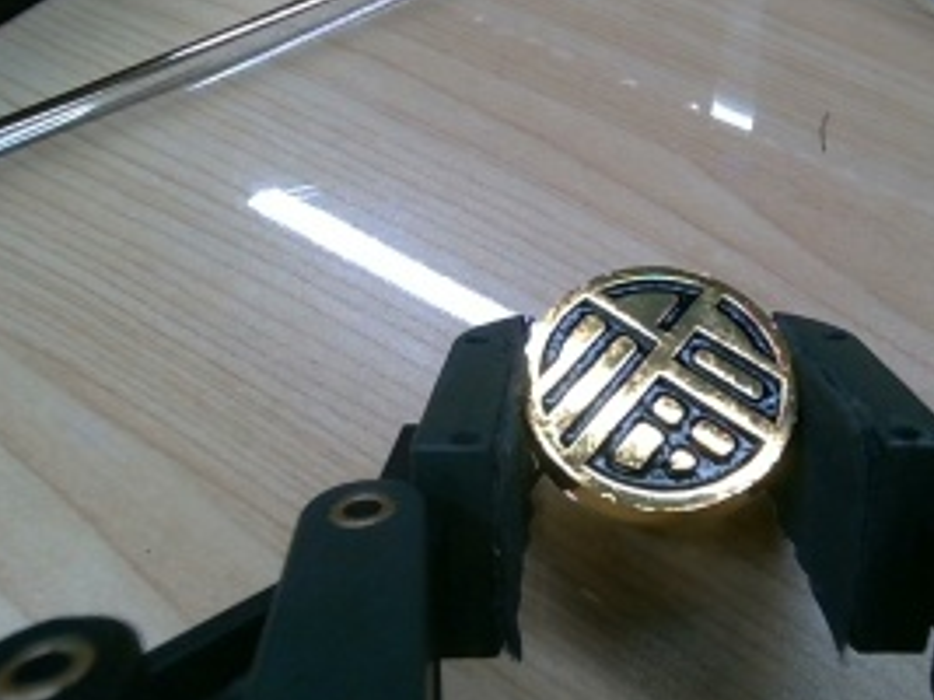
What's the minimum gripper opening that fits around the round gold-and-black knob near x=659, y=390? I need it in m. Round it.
Close to 0.03 meters.
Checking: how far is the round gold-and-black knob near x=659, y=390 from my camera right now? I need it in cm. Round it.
The depth is 9 centimeters.
